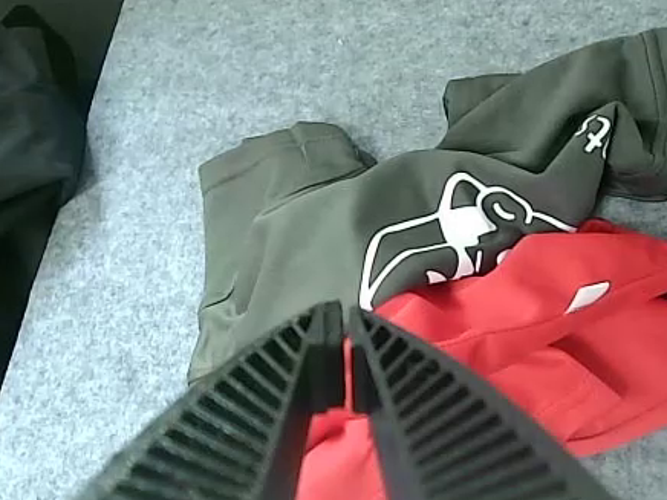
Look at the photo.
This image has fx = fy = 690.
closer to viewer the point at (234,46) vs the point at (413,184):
The point at (413,184).
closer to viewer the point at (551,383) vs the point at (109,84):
The point at (551,383).
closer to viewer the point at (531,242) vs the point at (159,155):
The point at (531,242).
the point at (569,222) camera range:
32.1 cm.
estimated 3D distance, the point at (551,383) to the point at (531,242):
6.2 cm.
